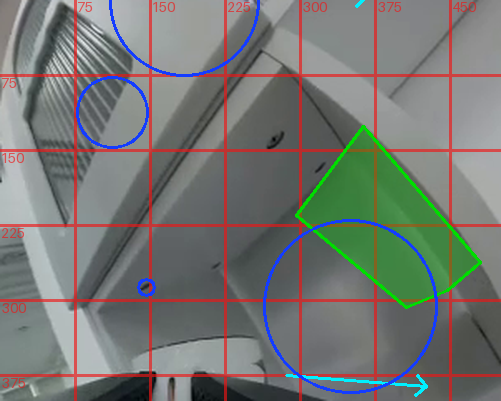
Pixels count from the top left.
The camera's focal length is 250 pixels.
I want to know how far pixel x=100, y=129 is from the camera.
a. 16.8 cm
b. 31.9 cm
a
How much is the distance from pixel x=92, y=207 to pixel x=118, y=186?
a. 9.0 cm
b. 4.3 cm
b
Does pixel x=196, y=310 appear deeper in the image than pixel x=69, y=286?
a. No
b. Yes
b
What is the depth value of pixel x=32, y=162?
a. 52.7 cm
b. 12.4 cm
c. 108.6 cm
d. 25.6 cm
d
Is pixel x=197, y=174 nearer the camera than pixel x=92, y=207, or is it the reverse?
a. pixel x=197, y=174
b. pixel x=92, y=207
a
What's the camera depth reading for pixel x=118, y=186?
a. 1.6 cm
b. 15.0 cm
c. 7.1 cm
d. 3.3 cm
b
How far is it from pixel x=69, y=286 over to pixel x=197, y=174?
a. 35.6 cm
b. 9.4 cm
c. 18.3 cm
c
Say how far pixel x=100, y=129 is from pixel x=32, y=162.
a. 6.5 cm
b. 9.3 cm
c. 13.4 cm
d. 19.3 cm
d
